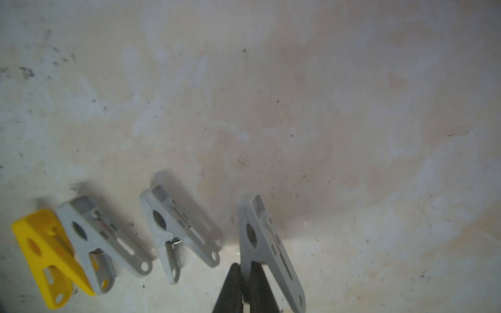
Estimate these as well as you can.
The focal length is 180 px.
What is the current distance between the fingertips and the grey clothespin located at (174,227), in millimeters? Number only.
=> 43
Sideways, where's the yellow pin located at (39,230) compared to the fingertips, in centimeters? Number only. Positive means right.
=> -11.0
